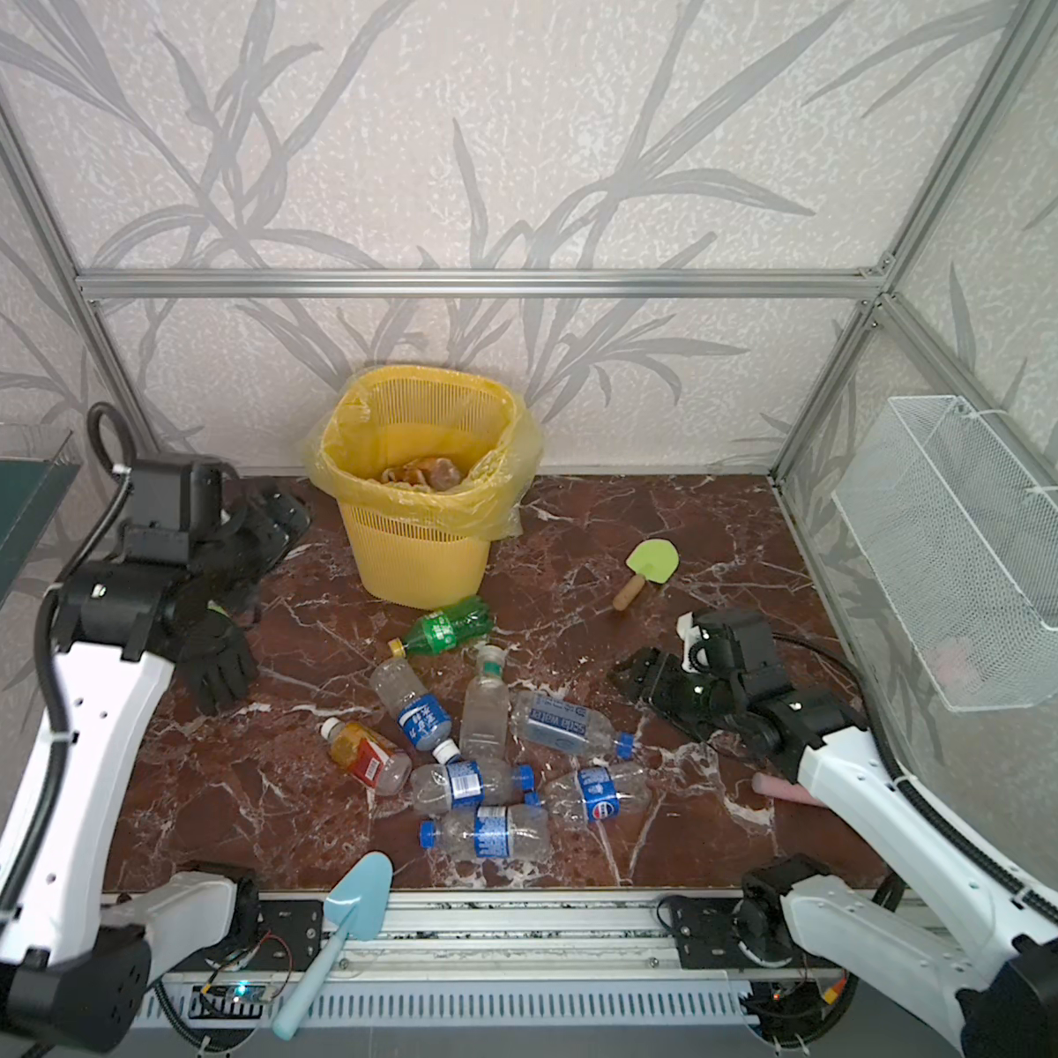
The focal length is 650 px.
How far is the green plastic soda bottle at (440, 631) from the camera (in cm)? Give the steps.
Opposite edges: (387, 651), (492, 611)
Real span ≈ 16.9 cm
Apparent span = √((492 - 387)² + (651 - 611)²) = 112 px
Distance = focal length × real span / apparent span = 650 × 16.9 / 112 = 98.1 cm
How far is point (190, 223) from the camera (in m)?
0.919
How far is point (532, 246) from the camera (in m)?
0.954
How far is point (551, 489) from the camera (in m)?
1.226
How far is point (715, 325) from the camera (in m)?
1.062
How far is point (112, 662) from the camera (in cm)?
42.5
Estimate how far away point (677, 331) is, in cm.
106.5
